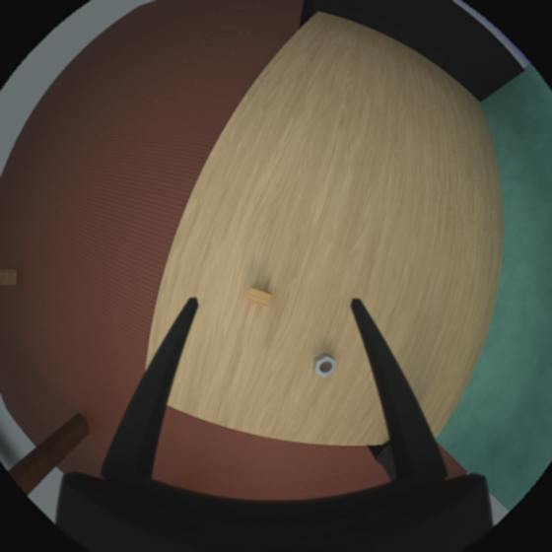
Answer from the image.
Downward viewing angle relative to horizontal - 87 degrees
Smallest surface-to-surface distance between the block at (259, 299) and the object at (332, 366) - 11.4 cm
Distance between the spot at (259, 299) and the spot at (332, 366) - 15.4 cm
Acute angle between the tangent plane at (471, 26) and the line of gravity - 0 degrees
